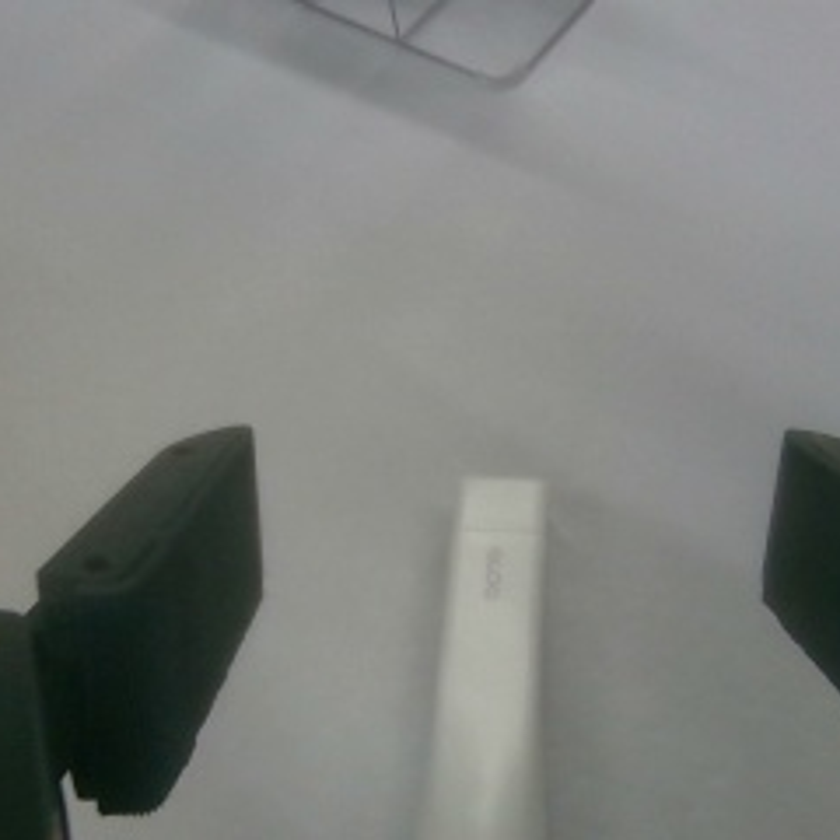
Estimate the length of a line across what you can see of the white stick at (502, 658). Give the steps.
True span ≈ 1.9 cm
Endpoints: (439, 658), (540, 658)
Span in pixels = 540 - 439 = 101 px
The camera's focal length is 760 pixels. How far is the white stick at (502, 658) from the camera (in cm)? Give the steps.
Depth = focal length · true span / span in pixels = 760 · 1.9 / 101 = 14.3 cm
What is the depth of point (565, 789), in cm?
15.1
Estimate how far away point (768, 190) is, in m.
0.21
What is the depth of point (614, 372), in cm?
19.0
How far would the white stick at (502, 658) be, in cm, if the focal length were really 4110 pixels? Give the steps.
Depth = focal length · true span / span in pixels = 4110 · 1.9 / 101 = 77.3 cm
